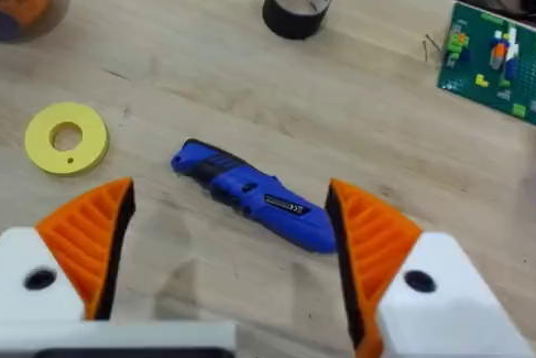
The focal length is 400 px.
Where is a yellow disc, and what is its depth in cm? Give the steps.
Position in the image: (62, 162)
Endpoints: (25, 138), (108, 138)
Span in the image = 108 − 25 = 83 px
Actual span ≈ 9.1 cm
Depth = focal length × actual span ÷ span in the image = 400 × 9.1 ÷ 83 = 43.9 cm
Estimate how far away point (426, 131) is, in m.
0.525
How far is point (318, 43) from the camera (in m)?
0.555
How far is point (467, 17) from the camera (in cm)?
59.5
